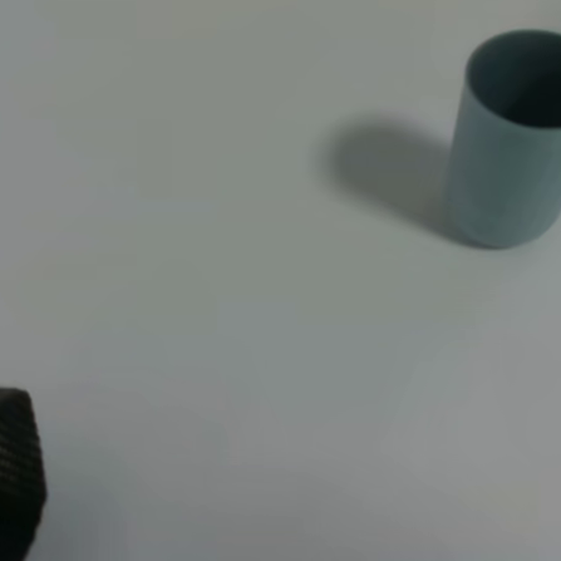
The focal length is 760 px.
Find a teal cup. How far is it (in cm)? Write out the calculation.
Position in the image: (539, 89)
Endpoints: (508, 246), (549, 33)
Size in the image = sqrt((549 - 508)**2 + (246 - 33)**2) = 217 px
Physical size ~ 11.2 cm
Distance = focal length * physical size / size in the image = 760 * 11.2 / 217 = 39.2 cm
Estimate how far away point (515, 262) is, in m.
0.414
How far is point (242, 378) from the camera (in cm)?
37.5
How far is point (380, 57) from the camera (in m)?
0.514
